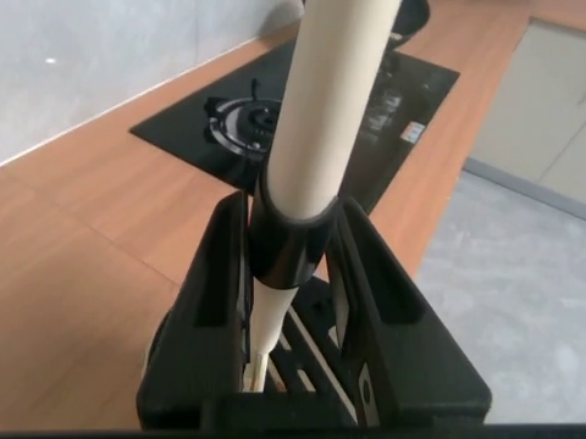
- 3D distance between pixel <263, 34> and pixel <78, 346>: 0.914 metres
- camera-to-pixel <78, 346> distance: 0.387 metres
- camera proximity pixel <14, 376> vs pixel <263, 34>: Pixel <14, 376>
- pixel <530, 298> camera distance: 1.604 metres
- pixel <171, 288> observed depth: 0.460 metres
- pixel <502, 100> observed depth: 1.730 metres
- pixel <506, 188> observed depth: 2.030 metres
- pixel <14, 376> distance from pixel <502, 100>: 1.902 metres
